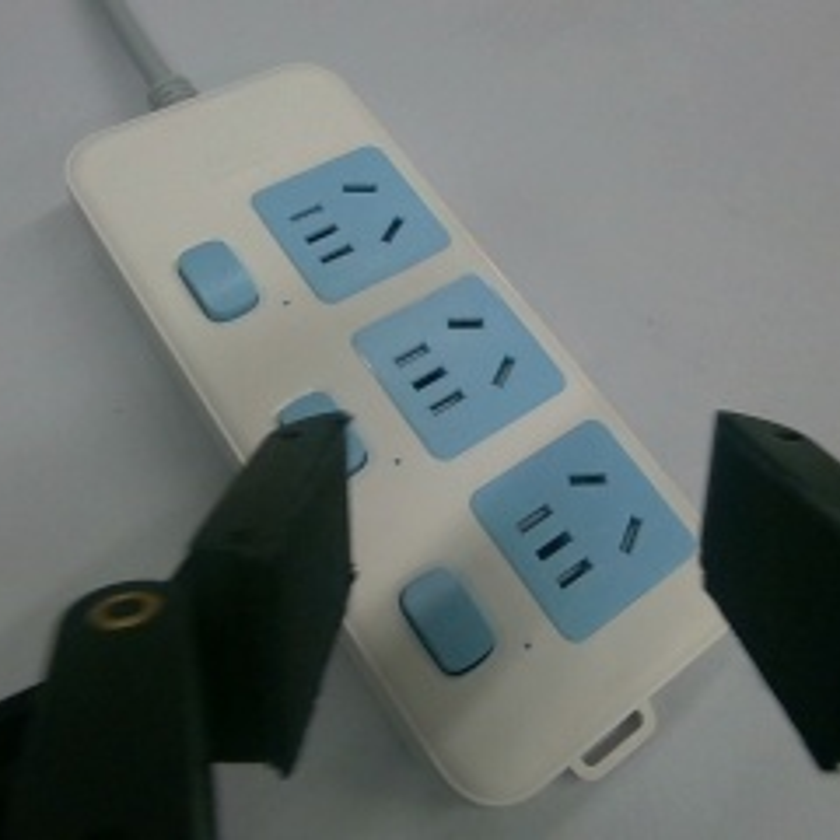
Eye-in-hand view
Question: Along whichever side is longest, how long is the blue switch @ (439, 603), in m? Number only.
Answer: 0.019

Question: depth of the power strip @ (320, 288)
(in m) Number only.
Answer: 0.164

Question: I'd like to know the width of the blue switch @ (439, 603). (in m) Number only.
Answer: 0.012

Question: Please determine how far apart the power strip @ (320, 288) and the blue switch @ (439, 603) are. (in m) Number only.
Answer: 0.072

